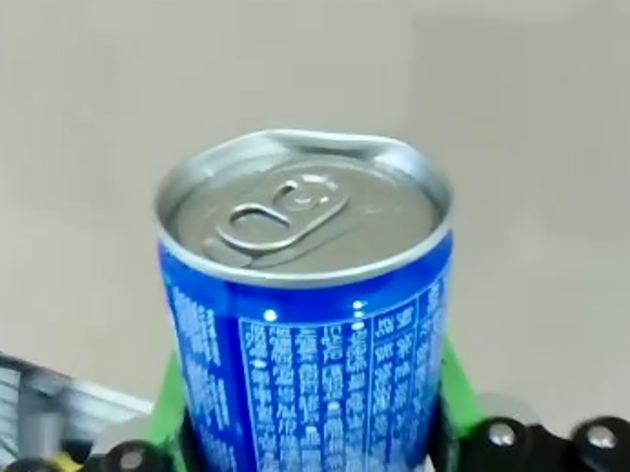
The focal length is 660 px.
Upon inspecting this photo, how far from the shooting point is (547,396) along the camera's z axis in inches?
13.48

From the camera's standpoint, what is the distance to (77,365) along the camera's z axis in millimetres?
415

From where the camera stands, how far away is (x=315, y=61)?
0.29 m

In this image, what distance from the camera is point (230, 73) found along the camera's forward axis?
0.977ft

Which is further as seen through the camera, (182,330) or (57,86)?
(57,86)

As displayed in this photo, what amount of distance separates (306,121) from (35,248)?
19.4cm

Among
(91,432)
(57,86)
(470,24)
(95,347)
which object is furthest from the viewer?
(91,432)

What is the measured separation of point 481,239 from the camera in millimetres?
309

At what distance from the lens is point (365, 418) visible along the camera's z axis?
0.359 ft

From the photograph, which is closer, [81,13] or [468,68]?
[468,68]

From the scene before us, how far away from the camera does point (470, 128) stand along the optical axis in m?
0.28

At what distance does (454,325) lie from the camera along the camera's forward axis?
33.4cm

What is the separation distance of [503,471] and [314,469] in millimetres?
35

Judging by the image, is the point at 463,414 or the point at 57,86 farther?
the point at 57,86

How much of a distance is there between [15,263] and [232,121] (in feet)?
0.60

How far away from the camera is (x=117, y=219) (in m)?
0.35

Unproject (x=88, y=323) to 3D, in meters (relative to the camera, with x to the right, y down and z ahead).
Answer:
(-0.142, 0.056, 0.394)

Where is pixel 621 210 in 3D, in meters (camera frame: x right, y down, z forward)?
(0.144, -0.010, 0.286)

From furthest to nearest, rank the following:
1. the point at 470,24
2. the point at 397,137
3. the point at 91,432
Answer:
the point at 91,432 → the point at 397,137 → the point at 470,24

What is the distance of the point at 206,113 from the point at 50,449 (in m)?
0.48

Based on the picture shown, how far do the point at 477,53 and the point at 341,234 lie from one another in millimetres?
195

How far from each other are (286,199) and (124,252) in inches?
10.71

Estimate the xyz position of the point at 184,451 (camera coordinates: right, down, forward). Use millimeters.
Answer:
(-25, 41, 119)
